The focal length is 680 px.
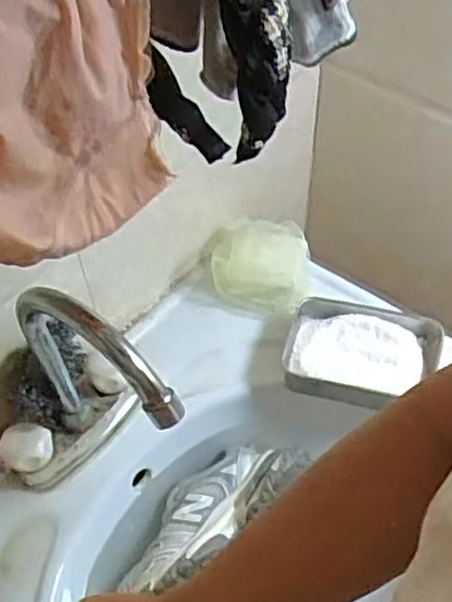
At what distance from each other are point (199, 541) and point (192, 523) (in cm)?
2.8

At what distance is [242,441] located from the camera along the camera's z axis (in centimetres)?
68.3

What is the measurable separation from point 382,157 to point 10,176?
0.526 meters

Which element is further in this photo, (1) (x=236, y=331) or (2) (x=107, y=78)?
(1) (x=236, y=331)

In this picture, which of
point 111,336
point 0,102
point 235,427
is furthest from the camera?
point 235,427

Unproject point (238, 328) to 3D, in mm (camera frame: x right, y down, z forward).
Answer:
(14, 32, 713)

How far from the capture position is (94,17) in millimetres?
345

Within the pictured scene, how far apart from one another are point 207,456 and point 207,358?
0.097 metres

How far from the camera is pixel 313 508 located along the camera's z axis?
0.341 m

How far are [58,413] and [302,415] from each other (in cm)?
23.1

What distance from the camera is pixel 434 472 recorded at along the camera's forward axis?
0.334 m

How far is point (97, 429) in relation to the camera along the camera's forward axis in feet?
2.036

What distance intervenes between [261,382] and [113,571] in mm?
225

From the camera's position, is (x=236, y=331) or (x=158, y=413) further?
(x=236, y=331)

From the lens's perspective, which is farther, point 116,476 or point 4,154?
point 116,476

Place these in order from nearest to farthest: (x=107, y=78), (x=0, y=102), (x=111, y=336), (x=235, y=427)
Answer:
1. (x=0, y=102)
2. (x=107, y=78)
3. (x=111, y=336)
4. (x=235, y=427)

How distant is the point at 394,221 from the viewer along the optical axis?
846 mm

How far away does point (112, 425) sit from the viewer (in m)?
0.627

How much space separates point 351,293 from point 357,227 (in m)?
0.193

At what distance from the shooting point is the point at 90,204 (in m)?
0.379

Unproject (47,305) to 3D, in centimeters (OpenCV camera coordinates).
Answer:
(-11.4, 0.6, 46.1)

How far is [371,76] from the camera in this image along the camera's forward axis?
682mm

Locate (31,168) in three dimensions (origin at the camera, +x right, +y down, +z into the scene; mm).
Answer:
(-92, -61, 348)
